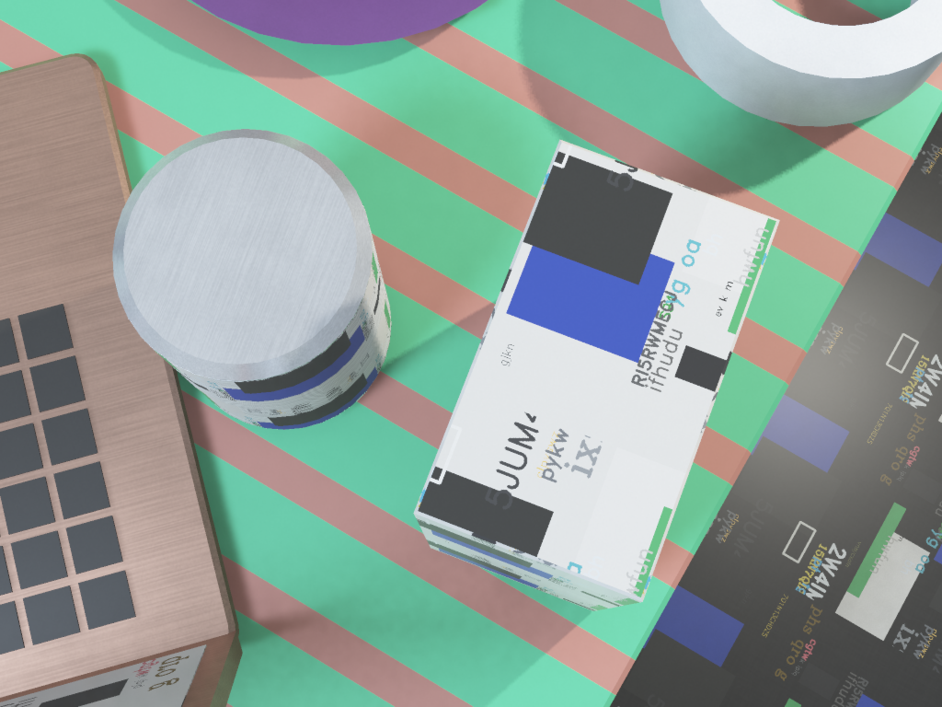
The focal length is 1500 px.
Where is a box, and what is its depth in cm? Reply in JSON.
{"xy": [594, 380], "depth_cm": 37.3}
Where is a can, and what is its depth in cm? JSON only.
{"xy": [256, 277], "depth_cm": 42.1}
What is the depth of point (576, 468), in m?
0.369
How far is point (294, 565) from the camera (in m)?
0.515
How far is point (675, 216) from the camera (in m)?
0.380
